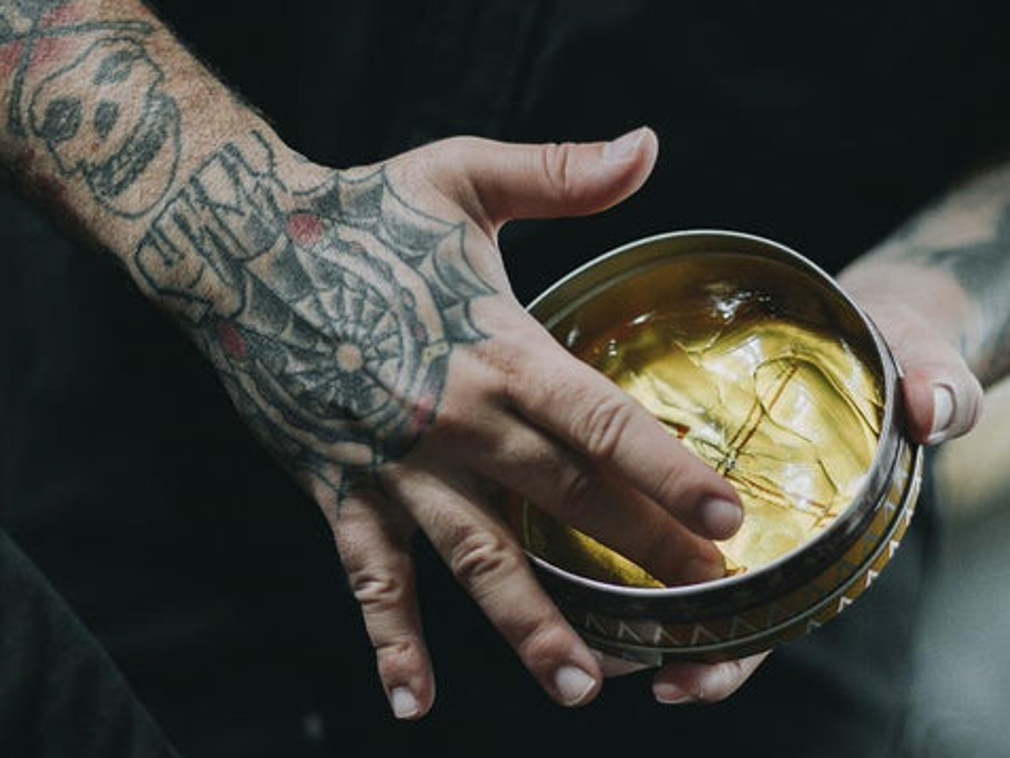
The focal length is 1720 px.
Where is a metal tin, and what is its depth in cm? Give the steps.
Location: (788, 574)
Edges: (716, 231), (746, 655)
Size in pixels = sqrt((746 - 716)**2 + (655 - 231)**2) = 425 px
Real size ~ 11.7 cm
Depth = focal length * real size / size in pixels = 1720 * 11.7 / 425 = 47.4 cm
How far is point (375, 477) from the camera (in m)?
0.55
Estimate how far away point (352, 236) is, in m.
0.56
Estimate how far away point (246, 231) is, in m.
0.57
